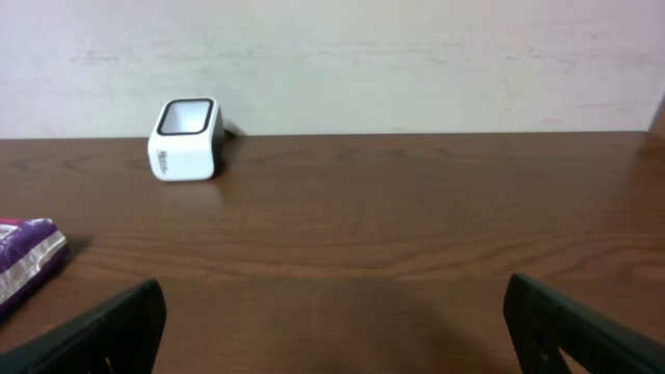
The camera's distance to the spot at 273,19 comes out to 20.3 in.
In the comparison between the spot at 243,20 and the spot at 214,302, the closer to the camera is the spot at 214,302.
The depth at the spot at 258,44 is 21.1 in.
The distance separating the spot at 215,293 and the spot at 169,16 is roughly 17.4 in.
